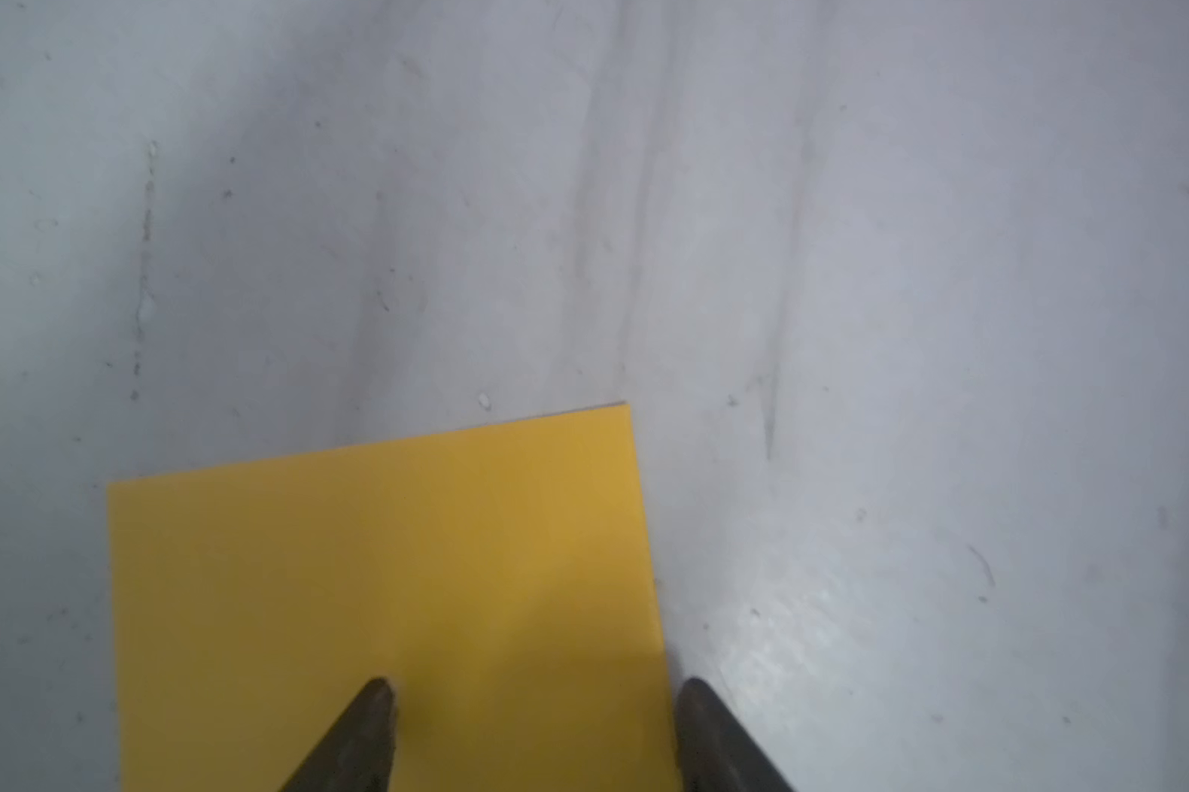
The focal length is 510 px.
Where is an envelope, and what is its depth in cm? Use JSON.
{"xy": [376, 561], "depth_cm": 10.3}
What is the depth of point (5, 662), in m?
0.106
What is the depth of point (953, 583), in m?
0.097
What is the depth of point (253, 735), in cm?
10.2
